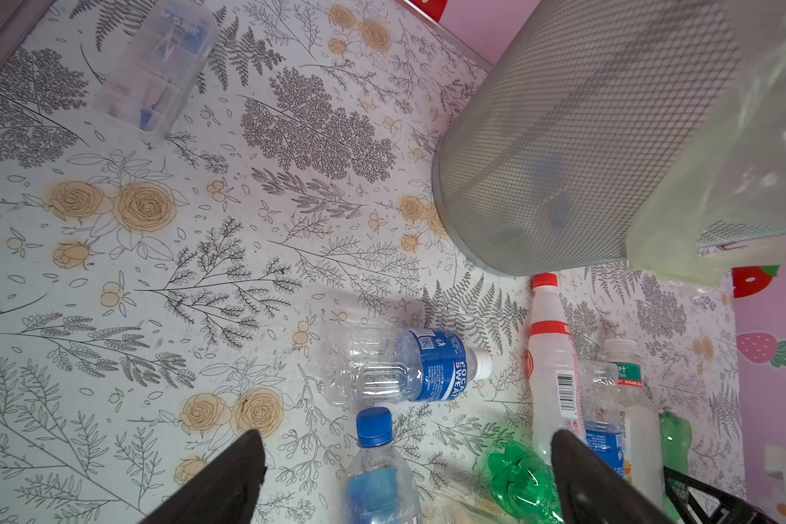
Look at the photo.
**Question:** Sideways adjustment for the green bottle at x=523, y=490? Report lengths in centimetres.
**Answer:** It comes to 11.3 centimetres to the right.

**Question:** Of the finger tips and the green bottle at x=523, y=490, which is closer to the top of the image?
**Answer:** The finger tips are nearer the top of the image than the green bottle at x=523, y=490.

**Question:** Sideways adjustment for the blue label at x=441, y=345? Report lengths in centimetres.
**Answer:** It comes to 3.1 centimetres to the right.

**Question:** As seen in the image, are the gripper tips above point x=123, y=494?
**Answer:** Yes.

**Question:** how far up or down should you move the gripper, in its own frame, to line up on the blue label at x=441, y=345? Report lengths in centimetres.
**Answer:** Shift 8.4 centimetres down.

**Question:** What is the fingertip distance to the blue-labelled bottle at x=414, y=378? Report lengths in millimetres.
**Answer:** Looks like 158 millimetres.

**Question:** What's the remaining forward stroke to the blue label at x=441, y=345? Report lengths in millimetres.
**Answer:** 152 millimetres from the fingertips.

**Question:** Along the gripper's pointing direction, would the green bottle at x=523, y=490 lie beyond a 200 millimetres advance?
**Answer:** no

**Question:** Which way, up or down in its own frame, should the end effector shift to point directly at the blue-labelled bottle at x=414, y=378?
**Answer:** Shift down.

